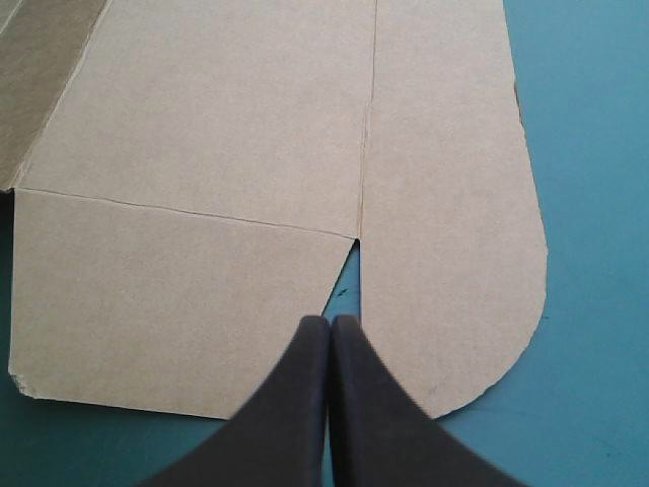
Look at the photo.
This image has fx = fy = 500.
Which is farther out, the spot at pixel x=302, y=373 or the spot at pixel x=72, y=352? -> spot at pixel x=72, y=352
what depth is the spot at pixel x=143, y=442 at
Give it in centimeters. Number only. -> 18.9
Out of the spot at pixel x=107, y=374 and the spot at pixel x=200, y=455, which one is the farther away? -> spot at pixel x=107, y=374
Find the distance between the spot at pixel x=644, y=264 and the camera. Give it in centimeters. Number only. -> 25.0
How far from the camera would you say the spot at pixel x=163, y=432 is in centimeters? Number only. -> 19.1
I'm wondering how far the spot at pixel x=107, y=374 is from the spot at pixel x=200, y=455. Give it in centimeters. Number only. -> 15.3
